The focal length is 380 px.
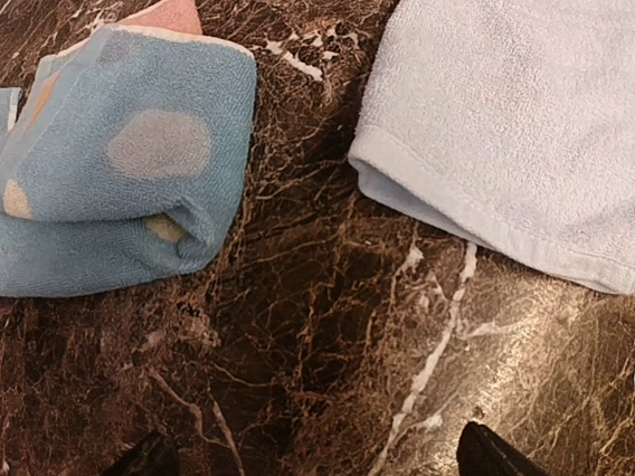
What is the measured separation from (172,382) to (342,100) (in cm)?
15.3

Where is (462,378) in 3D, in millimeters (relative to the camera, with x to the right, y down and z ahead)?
(62, 59, 148)

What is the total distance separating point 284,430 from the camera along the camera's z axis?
14.9 cm

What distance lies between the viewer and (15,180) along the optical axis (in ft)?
0.451

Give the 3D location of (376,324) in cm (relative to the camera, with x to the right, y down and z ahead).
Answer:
(2.4, 3.6, 15.5)

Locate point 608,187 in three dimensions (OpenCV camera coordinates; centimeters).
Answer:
(14.6, -2.7, 15.3)

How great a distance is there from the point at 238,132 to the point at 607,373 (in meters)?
0.208

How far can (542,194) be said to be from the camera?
152mm

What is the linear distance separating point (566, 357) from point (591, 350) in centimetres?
1.6

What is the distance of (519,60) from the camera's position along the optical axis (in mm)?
169

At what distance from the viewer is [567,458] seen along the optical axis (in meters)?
0.135

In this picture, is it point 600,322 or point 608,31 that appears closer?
point 600,322

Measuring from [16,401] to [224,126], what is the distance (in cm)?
19.4

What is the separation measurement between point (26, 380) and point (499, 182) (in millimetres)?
264

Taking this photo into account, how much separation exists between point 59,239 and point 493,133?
208 mm

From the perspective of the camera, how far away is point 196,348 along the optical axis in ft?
0.519

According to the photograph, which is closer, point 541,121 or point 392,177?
point 392,177

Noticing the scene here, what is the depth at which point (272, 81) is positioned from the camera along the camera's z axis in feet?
0.591

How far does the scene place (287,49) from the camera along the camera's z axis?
0.601ft

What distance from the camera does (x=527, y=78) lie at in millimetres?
166

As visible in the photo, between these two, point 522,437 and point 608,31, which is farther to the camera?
point 608,31
